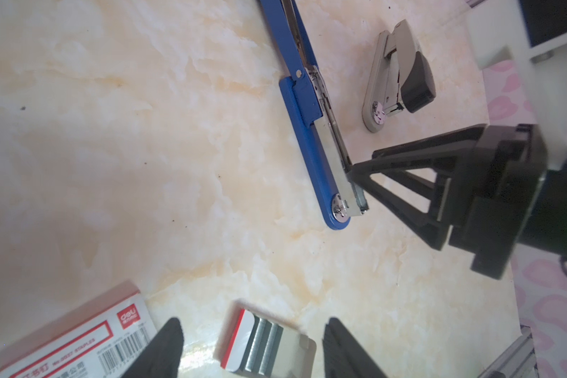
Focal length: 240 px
tool-frame planar gripper move to the small white tray @ (x=264, y=347)	right 1.2 centimeters / down 9.7 centimeters
forward gap from the jaw tips along the gripper's axis to the small white tray @ (x=264, y=347)	5.6 centimeters
